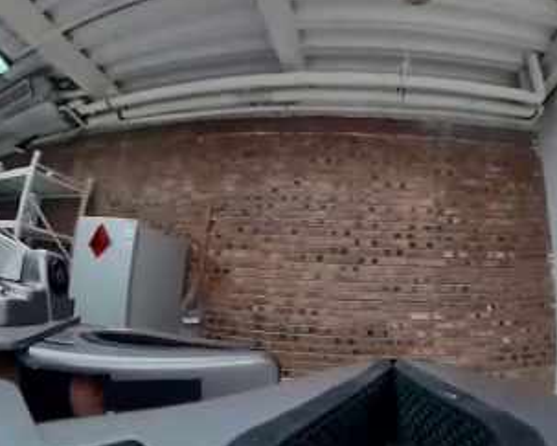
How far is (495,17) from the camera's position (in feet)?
3.53

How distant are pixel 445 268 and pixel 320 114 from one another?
141.0 cm

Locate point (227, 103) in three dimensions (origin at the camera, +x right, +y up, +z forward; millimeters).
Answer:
(-410, 853, 2056)

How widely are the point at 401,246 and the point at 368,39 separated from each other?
1.42 metres

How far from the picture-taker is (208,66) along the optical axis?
7.270 feet

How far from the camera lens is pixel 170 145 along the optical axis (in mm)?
2428

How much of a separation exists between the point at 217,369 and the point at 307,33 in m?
2.09

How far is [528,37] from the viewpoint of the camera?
1.07 m

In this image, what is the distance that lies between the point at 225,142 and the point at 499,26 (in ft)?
6.89

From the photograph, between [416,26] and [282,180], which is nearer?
[416,26]

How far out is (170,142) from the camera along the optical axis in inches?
96.03

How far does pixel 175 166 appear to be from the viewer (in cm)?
235.3

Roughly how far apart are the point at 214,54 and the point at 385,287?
209.9 centimetres

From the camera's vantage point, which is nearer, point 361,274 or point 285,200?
point 361,274

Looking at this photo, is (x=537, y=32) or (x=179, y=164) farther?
(x=179, y=164)

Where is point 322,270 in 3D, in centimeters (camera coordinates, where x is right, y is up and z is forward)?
(26.5, -30.2, 175.0)

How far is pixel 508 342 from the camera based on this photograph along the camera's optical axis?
123.2 centimetres

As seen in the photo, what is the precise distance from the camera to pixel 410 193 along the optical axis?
1.67 meters

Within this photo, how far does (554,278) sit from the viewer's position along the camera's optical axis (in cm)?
118.8

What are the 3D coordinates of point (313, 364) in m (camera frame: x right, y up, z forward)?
(0.167, -0.872, 1.639)

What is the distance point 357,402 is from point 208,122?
250.9 cm
